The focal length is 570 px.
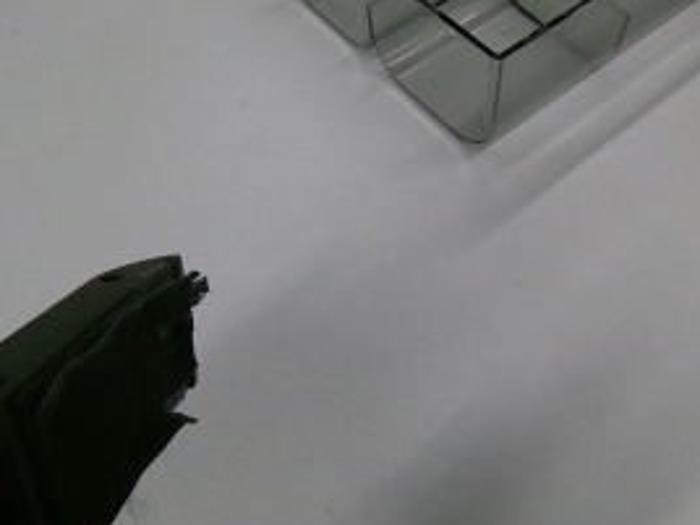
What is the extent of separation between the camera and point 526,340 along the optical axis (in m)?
0.157

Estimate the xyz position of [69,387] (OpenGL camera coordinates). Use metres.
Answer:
(-0.031, -0.014, -0.067)

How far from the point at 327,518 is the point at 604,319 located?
93 millimetres

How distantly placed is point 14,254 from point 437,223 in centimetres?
13.4

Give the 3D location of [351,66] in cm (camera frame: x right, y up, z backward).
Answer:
(0.1, 7.3, -21.5)

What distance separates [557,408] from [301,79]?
147 mm

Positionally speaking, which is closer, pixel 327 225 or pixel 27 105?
pixel 327 225

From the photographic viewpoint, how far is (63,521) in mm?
67

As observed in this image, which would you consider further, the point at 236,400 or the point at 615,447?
the point at 236,400

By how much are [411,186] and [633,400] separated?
94mm

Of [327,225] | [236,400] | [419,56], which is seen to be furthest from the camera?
[419,56]

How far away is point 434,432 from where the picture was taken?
14.9 centimetres

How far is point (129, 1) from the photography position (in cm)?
24.8

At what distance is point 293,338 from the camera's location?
0.550 feet

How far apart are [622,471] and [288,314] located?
0.102m

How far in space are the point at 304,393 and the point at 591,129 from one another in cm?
12.9

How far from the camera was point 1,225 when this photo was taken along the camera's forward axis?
7.92 inches

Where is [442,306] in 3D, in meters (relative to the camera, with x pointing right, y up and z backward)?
(0.028, -0.013, -0.165)

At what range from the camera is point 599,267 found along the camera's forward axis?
0.163 metres

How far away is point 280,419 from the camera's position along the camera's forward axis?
15.7 centimetres

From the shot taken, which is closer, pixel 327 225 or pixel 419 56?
pixel 327 225

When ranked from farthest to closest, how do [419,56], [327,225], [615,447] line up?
[419,56] → [327,225] → [615,447]

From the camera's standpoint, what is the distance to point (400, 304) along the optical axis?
16.8 centimetres
